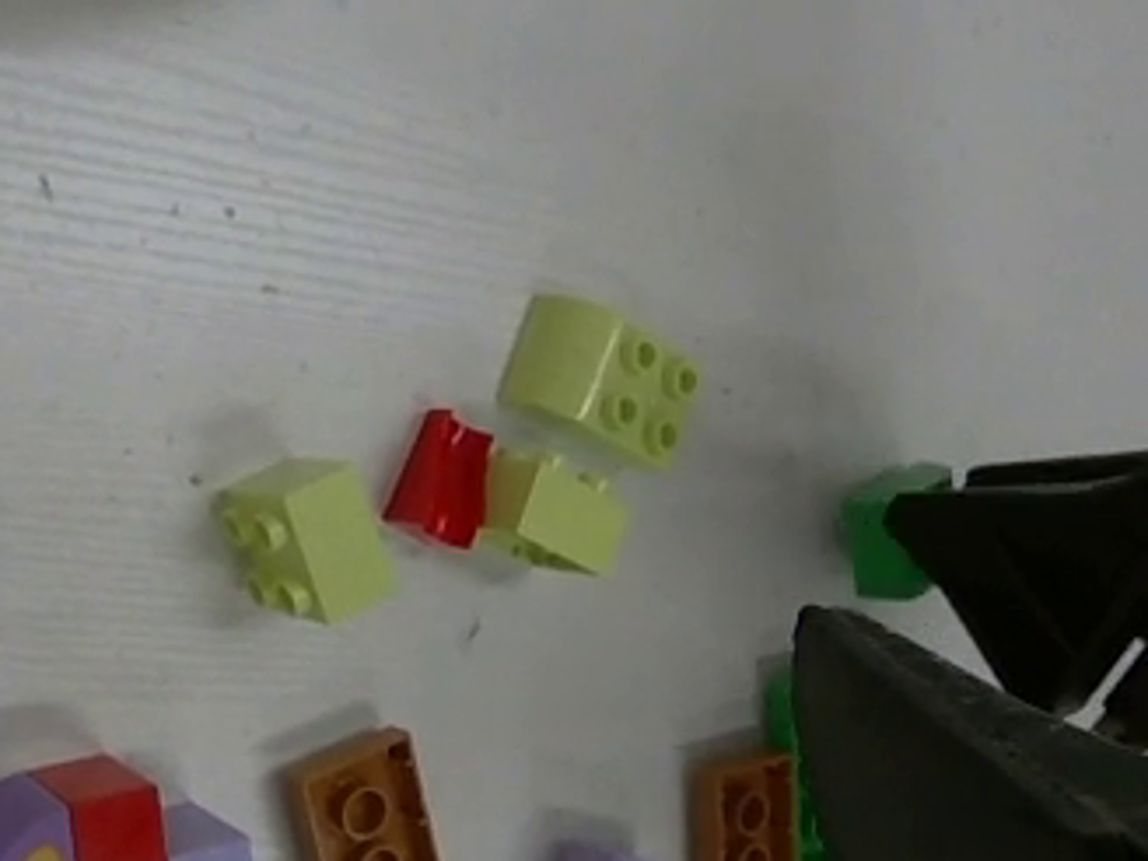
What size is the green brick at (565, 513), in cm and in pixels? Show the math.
Real size ≈ 3.6 cm
Edges: (487, 498), (624, 525)
Size in the image = √((624 - 487)² + (525 - 498)²) = 140 px
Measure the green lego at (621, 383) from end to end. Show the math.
Real size ≈ 5.0 cm
Edges: (519, 339), (686, 411)
Size in the image = √((686 - 519)² + (411 - 339)²) = 182 px
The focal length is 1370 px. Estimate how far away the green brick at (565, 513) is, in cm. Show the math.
Distance = focal length × real size / size in the image = 1370 × 3.6 / 140 = 35.2 cm
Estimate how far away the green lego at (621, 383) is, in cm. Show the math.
Distance = focal length × real size / size in the image = 1370 × 5.0 / 182 = 37.6 cm
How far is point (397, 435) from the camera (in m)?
0.347
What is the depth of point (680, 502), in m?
0.400
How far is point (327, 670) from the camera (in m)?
0.339
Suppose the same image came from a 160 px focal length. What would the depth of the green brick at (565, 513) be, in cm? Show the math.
Distance = focal length × real size / size in the image = 160 × 3.6 / 140 = 4.1 cm
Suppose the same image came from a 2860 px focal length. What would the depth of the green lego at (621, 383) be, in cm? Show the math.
Distance = focal length × real size / size in the image = 2860 × 5.0 / 182 = 78.6 cm
